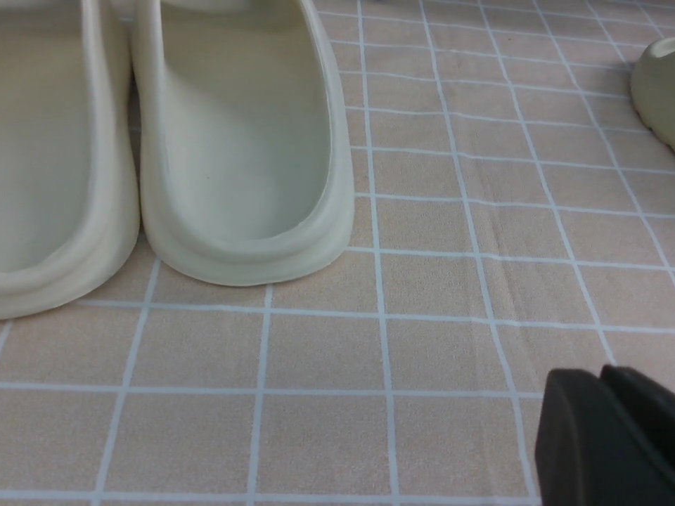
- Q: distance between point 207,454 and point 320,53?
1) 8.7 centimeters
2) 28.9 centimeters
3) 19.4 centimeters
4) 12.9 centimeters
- 3
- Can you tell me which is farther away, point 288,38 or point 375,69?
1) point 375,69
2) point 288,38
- 1
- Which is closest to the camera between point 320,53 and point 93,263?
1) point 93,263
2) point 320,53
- 1
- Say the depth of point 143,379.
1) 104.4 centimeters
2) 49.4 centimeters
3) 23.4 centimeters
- 3
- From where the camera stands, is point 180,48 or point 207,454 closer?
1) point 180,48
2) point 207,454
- 2
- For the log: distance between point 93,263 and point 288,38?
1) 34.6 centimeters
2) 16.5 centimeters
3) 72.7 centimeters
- 2
